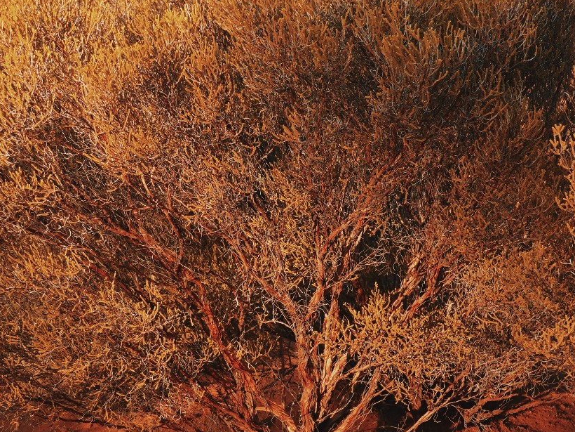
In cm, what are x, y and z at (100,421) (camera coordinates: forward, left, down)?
(399, 90, 98)

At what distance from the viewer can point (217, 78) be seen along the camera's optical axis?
3306mm

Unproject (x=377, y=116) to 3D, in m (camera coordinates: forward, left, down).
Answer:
(3.23, -0.34, -0.38)

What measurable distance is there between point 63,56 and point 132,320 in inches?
45.3

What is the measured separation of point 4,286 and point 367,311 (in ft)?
5.36

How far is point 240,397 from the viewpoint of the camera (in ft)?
13.1

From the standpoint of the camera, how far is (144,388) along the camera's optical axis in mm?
3750

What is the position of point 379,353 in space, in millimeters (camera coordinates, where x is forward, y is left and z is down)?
(3747, -396, 602)

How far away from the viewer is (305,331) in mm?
3797

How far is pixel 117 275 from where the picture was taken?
3741 millimetres

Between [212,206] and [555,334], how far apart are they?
60.2 inches

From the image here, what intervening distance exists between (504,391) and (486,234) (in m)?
1.39

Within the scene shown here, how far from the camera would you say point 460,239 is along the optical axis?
3585 mm

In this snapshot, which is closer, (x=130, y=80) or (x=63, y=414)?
(x=130, y=80)

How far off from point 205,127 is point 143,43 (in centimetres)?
42

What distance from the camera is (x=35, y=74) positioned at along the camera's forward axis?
10.7 feet

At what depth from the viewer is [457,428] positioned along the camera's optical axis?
5.15m

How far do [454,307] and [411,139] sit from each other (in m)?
0.99

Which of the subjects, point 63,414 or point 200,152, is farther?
point 63,414

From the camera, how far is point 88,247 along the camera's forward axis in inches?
144

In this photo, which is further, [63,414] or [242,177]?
[63,414]
